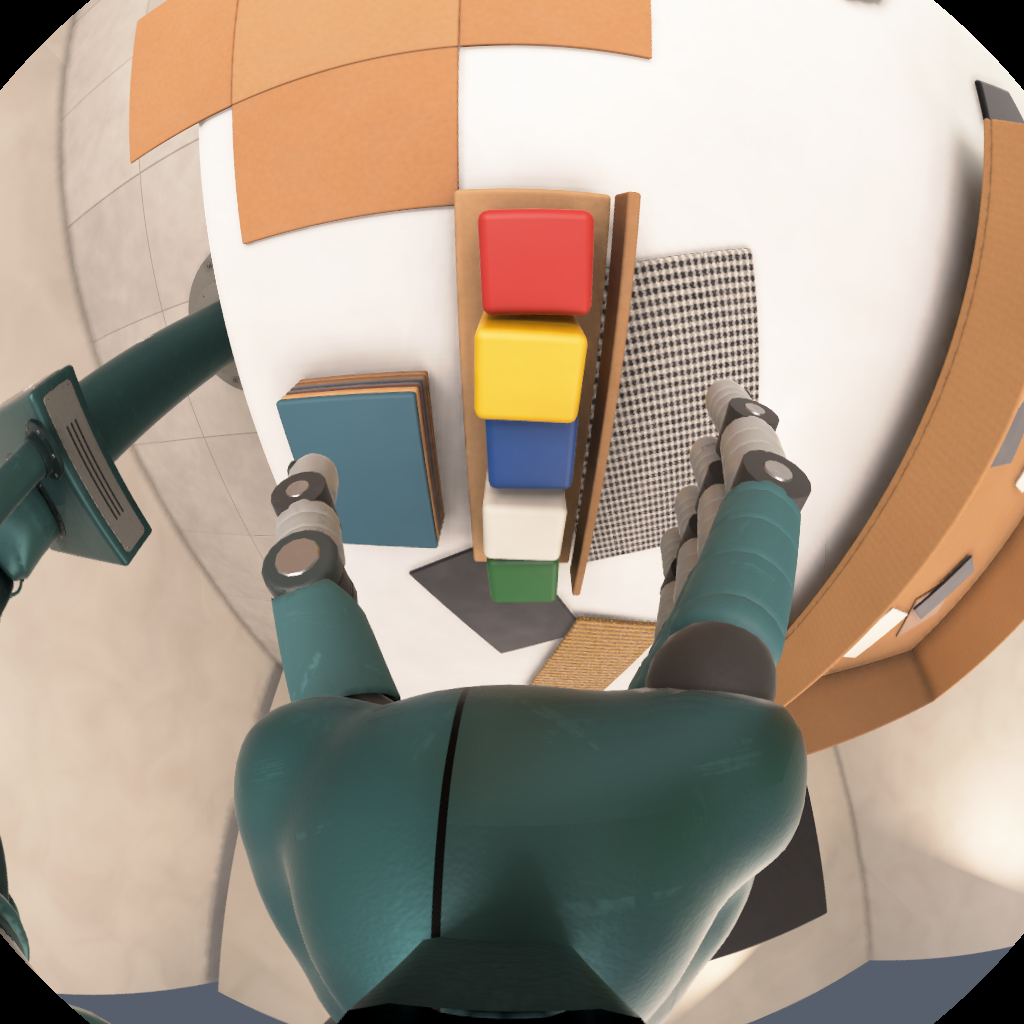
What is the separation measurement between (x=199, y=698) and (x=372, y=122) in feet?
7.91

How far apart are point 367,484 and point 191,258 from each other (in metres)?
1.17

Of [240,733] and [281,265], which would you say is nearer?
[281,265]

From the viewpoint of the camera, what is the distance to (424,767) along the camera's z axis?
2.9 cm

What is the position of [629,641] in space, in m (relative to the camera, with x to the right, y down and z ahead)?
(0.176, 0.194, 0.560)

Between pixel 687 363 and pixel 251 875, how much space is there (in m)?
2.81

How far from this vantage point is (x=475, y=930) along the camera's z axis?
0.02 meters

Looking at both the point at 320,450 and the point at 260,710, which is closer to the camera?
the point at 320,450

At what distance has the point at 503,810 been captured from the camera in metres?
0.03

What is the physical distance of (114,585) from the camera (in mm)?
1052

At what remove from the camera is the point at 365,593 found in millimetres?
507

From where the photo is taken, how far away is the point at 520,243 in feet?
0.56

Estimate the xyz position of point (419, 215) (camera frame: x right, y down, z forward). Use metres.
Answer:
(-0.065, -0.209, 0.223)

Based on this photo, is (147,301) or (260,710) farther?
(260,710)

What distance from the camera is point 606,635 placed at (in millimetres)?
543

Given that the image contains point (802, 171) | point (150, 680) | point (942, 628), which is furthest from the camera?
point (150, 680)

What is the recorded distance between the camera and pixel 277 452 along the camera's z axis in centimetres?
35.8

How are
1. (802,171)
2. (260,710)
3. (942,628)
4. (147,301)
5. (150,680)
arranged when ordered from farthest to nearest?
(260,710), (150,680), (147,301), (942,628), (802,171)

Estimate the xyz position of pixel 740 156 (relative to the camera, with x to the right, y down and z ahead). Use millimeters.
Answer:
(166, -258, 173)

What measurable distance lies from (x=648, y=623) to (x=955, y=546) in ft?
1.88

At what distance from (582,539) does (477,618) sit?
24.8cm

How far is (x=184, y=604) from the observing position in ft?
4.93

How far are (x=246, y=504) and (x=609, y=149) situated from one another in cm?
165.1
